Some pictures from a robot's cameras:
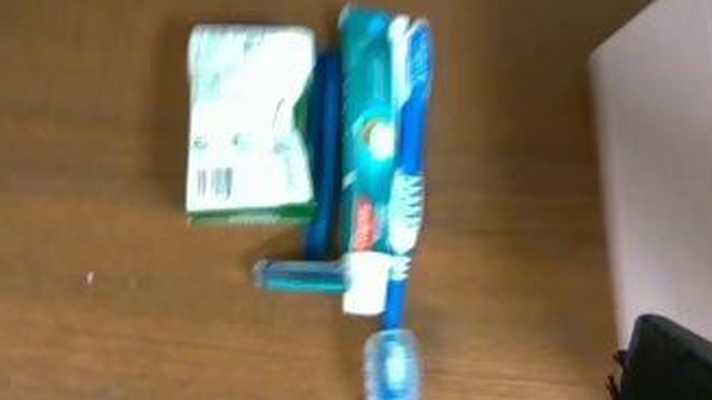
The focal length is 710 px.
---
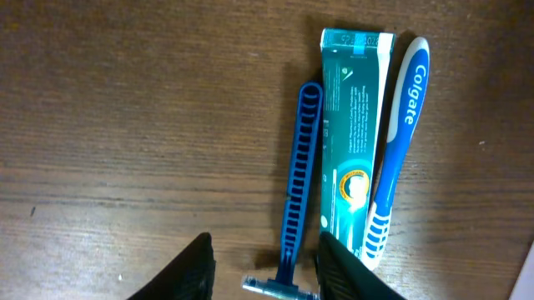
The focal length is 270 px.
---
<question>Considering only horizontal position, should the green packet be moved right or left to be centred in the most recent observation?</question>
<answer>left</answer>
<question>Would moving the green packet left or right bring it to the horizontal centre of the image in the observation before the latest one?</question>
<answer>right</answer>
